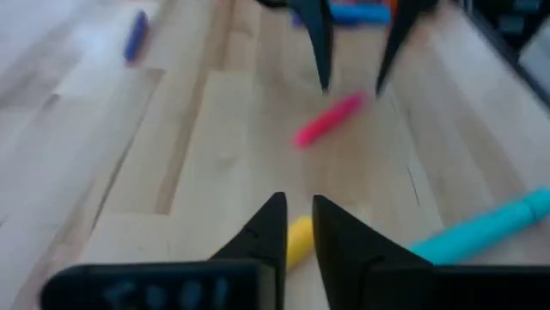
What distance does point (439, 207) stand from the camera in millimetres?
183

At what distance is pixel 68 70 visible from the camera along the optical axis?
257mm

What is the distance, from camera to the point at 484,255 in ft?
0.538

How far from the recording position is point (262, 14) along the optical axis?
0.340 m

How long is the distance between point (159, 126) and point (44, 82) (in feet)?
0.412

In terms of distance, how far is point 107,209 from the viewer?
0.172m

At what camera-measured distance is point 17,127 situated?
0.211m

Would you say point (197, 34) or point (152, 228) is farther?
point (197, 34)

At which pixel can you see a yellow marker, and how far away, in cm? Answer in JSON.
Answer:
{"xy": [298, 241], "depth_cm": 15.0}

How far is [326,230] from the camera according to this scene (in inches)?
3.33

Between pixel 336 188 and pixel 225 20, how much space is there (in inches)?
9.84

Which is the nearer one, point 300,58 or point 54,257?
point 54,257

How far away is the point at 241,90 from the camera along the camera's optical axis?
9.78 inches

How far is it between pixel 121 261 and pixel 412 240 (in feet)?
0.556

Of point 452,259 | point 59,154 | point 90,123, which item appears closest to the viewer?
point 452,259

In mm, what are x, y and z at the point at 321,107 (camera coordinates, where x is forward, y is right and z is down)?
(240, 38, -43)

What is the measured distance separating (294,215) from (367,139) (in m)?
0.089

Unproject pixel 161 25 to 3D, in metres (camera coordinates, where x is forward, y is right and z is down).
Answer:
(0.315, -0.132, -0.150)
